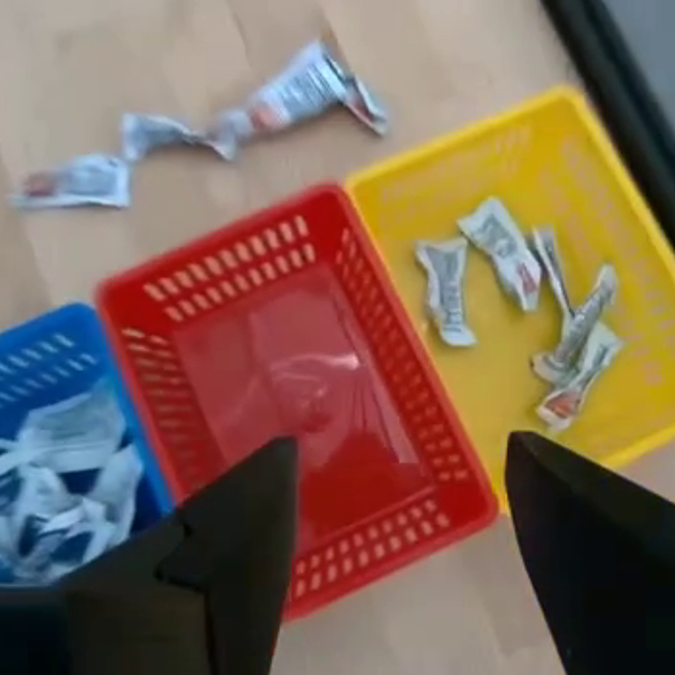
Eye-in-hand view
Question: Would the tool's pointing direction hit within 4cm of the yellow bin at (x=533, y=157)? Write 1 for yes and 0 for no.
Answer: 0

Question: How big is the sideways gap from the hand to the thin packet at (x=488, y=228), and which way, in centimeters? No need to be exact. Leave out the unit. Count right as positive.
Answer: 6

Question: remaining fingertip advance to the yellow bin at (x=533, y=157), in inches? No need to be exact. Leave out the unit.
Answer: 8

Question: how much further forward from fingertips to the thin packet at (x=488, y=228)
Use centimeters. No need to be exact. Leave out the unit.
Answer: 21

